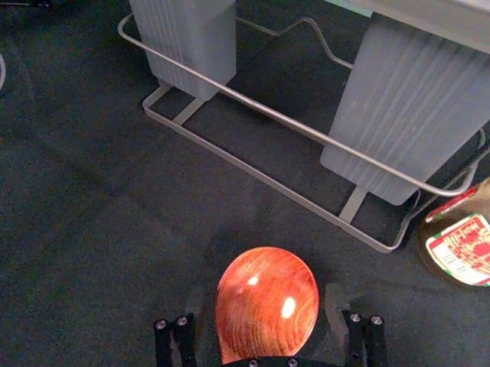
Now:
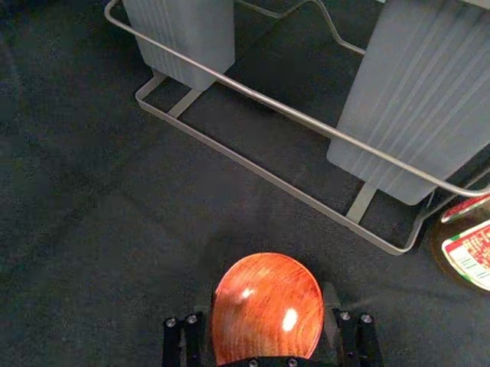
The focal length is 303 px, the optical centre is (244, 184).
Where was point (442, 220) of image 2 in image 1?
[426, 220]
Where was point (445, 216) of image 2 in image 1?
[429, 216]
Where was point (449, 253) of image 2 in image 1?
[432, 250]
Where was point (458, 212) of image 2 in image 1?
[440, 213]
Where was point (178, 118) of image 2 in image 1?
[182, 125]
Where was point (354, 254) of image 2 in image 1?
[346, 251]
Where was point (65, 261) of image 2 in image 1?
[76, 258]
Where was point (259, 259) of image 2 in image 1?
[260, 253]
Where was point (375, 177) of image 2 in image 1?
[364, 180]
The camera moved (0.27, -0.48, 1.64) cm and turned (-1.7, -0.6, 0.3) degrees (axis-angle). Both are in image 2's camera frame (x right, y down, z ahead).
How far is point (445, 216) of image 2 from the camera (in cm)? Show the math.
In image 1: (429, 216)
Lens distortion: small
Without the rotation = (429, 216) rotated by (1.7, 0.6, -0.3) degrees = (433, 206)
Disparity in x = 433 - 445 = -12 px
Pixels from centre = 433 - 244 = 189 px
Depth = (focal length × move right - pixels from centre × move ahead) / disparity = (303 × 0.27 - 189 × 1.64) / (-12) = (81.81 - 309.96) / (-12) = -228.15 / (-12) = 19.0 cm
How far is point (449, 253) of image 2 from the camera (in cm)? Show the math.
In image 1: (432, 250)
Lens distortion: small
Without the rotation = (432, 250) rotated by (1.7, 0.6, -0.3) degrees = (436, 240)
Disparity in x = 436 - 449 = -13 px
Pixels from centre = 436 - 244 = 192 px
Depth = (focal length × move right - pixels from centre × move ahead) / disparity = (303 × 0.27 - 192 × 1.64) / (-13) = (81.81 - 314.88) / (-13) = -233.07 / (-13) = 17.9 cm
